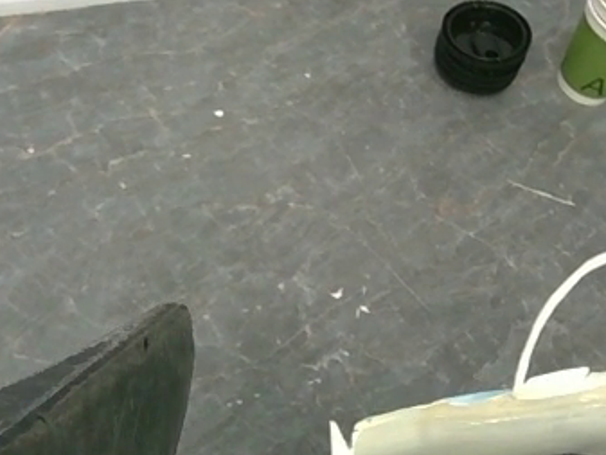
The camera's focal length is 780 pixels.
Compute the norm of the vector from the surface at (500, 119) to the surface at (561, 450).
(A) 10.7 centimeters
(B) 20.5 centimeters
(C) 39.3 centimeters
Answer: (C)
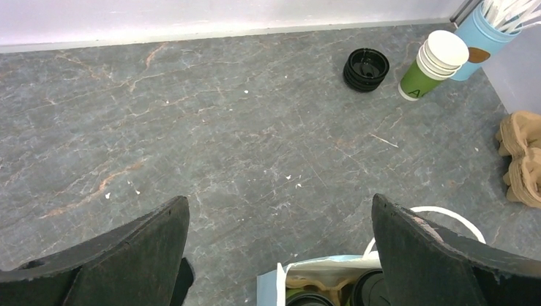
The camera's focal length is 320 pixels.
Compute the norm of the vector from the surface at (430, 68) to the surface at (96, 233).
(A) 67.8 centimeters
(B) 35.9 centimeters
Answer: (A)
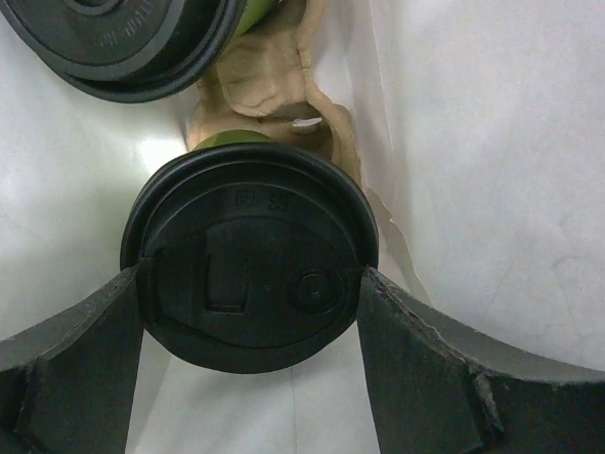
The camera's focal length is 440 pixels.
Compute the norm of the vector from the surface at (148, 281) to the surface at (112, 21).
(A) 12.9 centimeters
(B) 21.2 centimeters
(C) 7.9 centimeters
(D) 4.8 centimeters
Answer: (C)
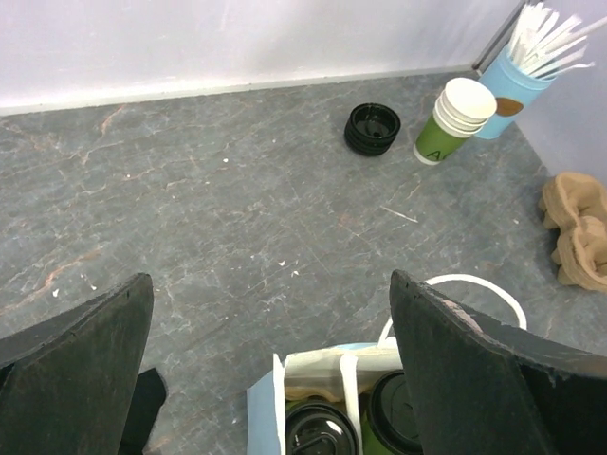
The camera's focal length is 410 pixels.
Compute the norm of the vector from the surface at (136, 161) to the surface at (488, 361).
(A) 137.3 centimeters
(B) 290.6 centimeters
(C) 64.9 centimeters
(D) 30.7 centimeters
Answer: (C)
